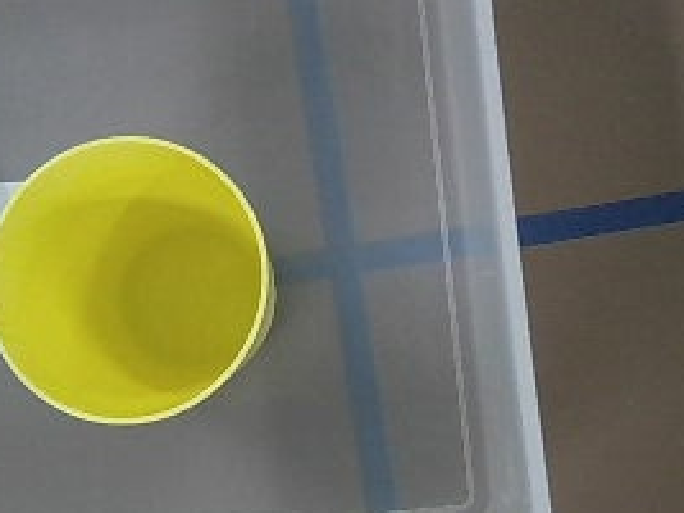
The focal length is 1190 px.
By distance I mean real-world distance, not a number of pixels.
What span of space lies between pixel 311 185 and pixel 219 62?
53mm

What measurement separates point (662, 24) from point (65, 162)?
0.664 ft

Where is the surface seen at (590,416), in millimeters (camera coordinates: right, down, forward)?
(81, 52, 387)

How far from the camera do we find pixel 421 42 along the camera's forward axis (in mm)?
403

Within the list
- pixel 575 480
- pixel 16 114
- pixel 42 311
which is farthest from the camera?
pixel 16 114

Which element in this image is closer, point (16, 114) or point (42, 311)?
point (42, 311)

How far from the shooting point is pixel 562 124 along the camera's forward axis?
1.303 ft

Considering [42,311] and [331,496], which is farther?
[331,496]

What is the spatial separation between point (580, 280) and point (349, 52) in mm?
109

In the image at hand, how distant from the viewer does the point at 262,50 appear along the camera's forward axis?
0.407 m

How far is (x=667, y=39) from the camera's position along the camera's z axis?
1.303 ft

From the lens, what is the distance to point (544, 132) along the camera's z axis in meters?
0.397

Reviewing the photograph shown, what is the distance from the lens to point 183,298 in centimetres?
39.9

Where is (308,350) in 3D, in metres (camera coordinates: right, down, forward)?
(-0.011, 0.031, 0.396)

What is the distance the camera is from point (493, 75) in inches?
11.83

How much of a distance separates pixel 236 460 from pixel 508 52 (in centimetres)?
16.4

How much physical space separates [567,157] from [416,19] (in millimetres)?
69

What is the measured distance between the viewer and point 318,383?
1.296ft

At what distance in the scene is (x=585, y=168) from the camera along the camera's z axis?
0.395 m

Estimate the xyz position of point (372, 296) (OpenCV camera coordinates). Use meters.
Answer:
(0.010, 0.013, 0.396)

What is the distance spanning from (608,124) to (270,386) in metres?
0.142

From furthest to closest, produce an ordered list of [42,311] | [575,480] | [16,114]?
[16,114] → [575,480] → [42,311]
